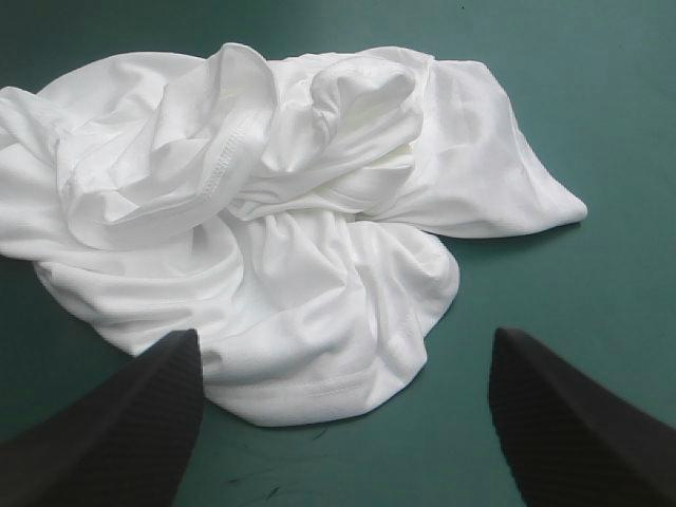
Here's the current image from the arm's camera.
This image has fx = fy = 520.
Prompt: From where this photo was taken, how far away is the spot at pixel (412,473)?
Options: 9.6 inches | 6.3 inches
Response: 9.6 inches

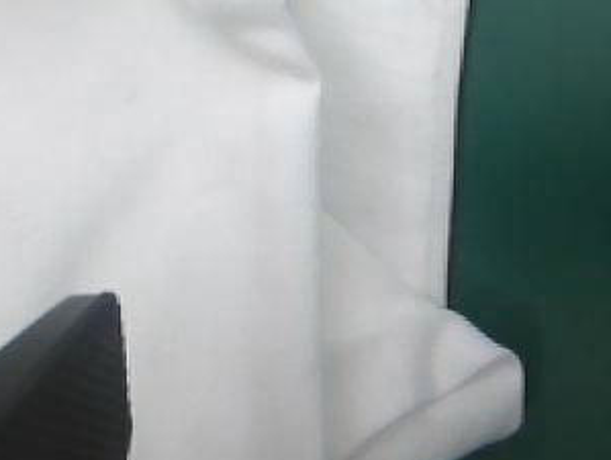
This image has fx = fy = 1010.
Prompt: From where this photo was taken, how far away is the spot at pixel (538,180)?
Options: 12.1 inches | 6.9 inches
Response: 6.9 inches

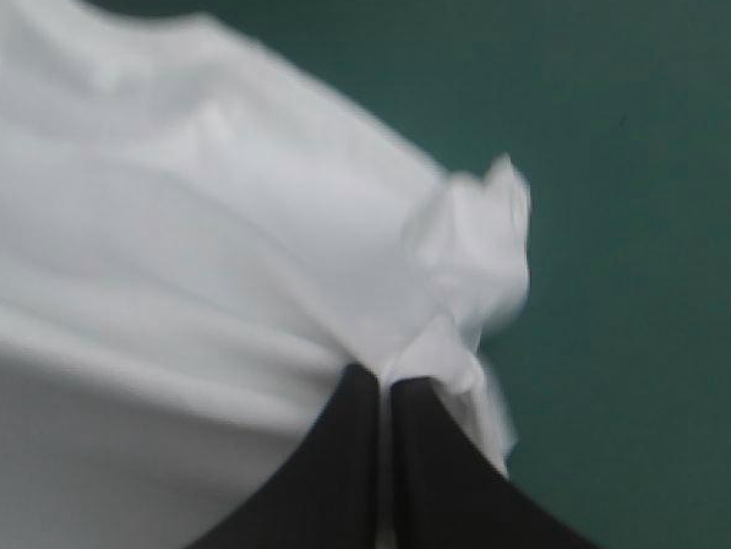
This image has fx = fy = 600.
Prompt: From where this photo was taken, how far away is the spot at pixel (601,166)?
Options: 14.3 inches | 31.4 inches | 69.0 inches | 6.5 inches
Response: 14.3 inches

